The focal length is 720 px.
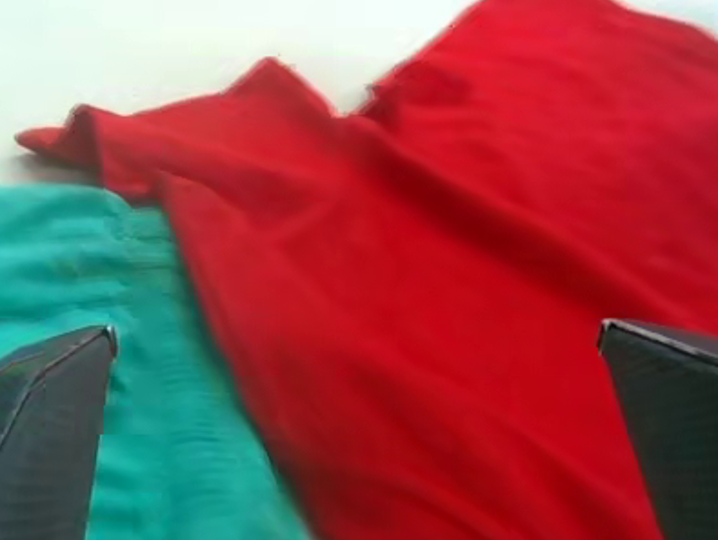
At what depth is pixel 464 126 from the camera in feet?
1.00

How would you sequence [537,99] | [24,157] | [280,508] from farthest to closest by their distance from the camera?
[537,99] > [24,157] > [280,508]

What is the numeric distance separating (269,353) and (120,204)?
0.07 metres

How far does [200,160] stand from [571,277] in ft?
0.42

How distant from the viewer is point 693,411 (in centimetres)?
8.2

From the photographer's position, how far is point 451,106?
32.0 cm

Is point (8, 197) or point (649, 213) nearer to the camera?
point (8, 197)

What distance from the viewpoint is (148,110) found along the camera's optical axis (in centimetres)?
28.4

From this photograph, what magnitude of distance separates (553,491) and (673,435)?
0.328 feet

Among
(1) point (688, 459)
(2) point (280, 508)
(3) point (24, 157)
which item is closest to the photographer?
(1) point (688, 459)

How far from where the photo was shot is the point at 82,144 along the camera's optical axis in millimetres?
241

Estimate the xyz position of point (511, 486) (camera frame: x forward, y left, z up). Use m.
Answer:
(0.175, -0.036, -0.052)

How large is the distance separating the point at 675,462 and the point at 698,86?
34.5 centimetres

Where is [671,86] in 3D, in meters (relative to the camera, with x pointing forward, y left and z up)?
(0.376, -0.155, 0.092)

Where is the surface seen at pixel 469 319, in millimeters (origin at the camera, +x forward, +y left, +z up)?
(222, -33, -15)

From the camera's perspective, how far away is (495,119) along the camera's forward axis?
318 mm

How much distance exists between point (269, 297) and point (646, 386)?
0.12 m

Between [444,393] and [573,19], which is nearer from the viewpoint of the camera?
[444,393]

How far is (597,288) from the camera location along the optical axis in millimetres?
244

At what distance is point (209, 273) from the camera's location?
199 millimetres

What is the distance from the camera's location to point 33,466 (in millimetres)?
67

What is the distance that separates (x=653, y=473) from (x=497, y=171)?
20.1 centimetres

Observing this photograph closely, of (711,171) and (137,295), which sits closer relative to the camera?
(137,295)
